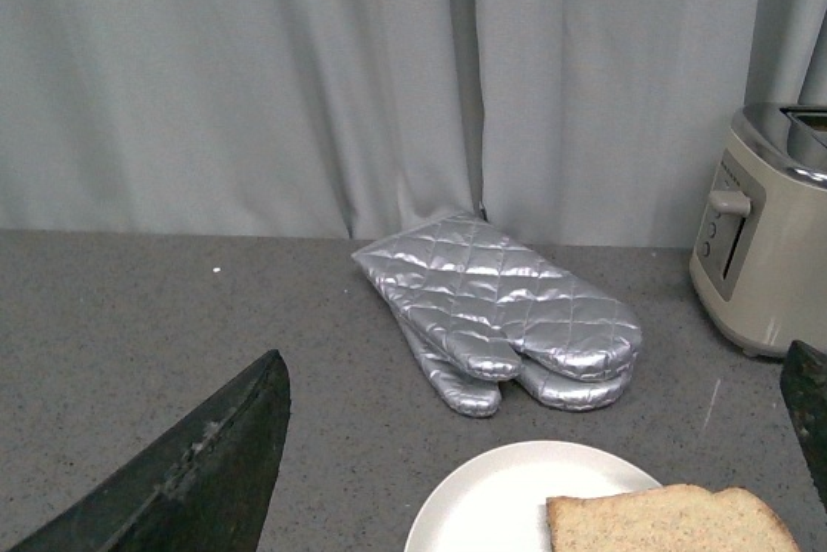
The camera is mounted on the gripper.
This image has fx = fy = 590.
My fingers reach the bread located at (682, 542) once I move 4.6 inches to the right, 10.3 inches down and 5.6 inches forward.
The side-to-side move that centers the gripper on the toaster located at (820, 247) is 10.1 inches to the right.
Moving straight along its axis, the tool tip reaches the level of the toaster located at (820, 247) after 12.3 inches.
